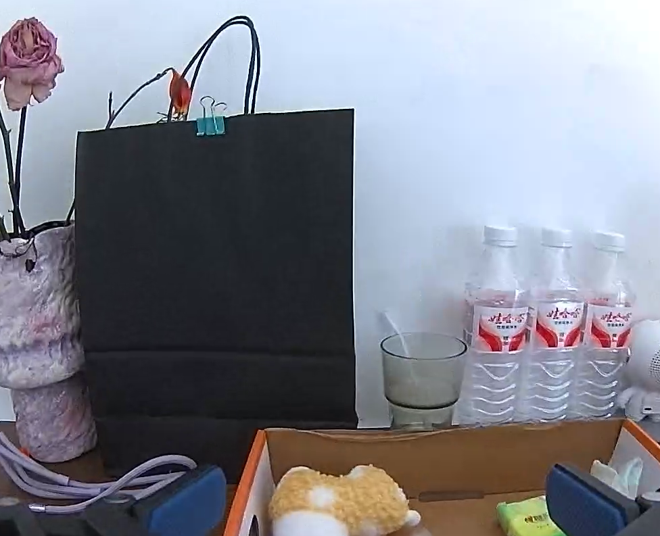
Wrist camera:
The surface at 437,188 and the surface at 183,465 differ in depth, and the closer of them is the surface at 183,465.
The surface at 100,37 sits 18.9 in from the camera.
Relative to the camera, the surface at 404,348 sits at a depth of 20.3 in.
